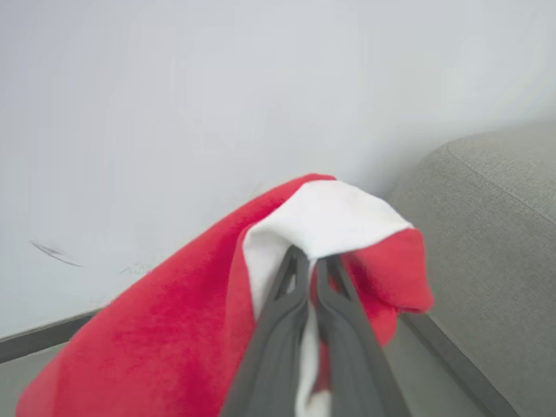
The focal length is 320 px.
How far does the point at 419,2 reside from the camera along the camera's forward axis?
0.381m

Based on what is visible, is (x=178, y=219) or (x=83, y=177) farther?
(x=178, y=219)

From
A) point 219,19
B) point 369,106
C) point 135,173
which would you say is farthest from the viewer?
point 369,106

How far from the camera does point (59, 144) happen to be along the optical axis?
0.318 metres

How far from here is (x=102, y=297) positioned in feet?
1.584

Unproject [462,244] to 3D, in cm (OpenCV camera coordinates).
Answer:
(24.8, 4.9, 39.7)

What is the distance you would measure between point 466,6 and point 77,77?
493 mm

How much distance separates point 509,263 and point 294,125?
0.324 metres

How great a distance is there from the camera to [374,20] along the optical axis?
1.221 ft

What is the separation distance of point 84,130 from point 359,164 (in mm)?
402

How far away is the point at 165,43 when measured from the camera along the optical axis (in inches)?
11.79

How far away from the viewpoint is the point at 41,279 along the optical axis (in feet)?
1.357

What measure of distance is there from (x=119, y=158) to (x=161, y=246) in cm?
15.6

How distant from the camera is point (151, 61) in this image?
0.305 m

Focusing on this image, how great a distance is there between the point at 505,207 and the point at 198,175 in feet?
1.275

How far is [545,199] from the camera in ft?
1.115

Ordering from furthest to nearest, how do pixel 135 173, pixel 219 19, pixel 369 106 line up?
pixel 369 106 > pixel 135 173 > pixel 219 19

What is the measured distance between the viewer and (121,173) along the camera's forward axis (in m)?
0.368

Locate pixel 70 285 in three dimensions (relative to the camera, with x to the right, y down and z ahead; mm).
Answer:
(-272, 102, 442)

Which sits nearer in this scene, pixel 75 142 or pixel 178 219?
pixel 75 142

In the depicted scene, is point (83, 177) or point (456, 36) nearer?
point (83, 177)

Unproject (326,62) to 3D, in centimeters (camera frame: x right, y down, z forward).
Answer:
(6.0, -18.1, 38.4)

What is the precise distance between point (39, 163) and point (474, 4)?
579mm
